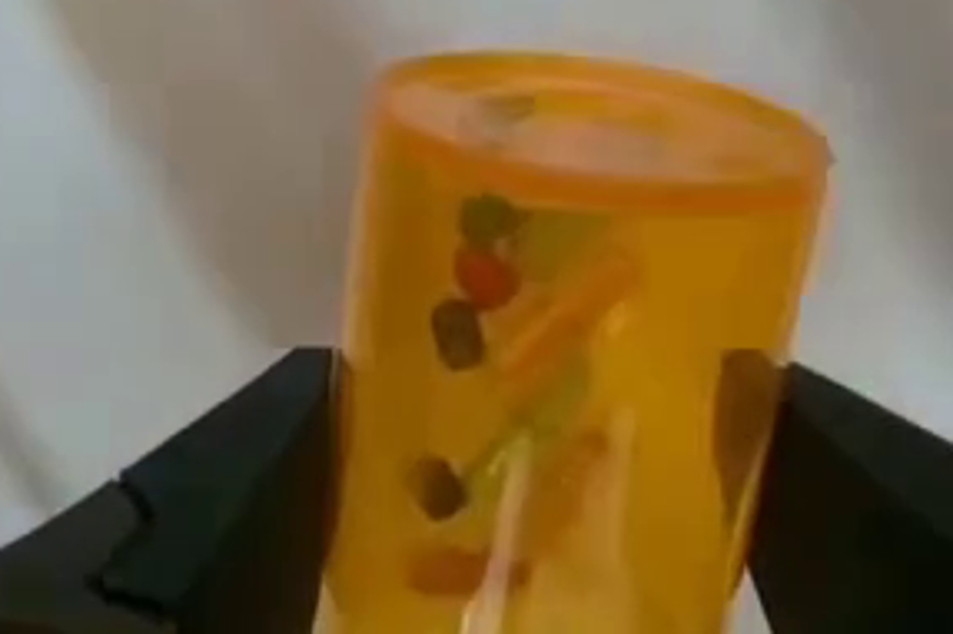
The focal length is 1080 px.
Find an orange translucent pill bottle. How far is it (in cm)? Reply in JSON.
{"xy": [586, 204], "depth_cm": 7.9}
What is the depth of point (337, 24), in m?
0.144
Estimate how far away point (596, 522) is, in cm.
8.5
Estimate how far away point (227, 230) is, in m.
0.150
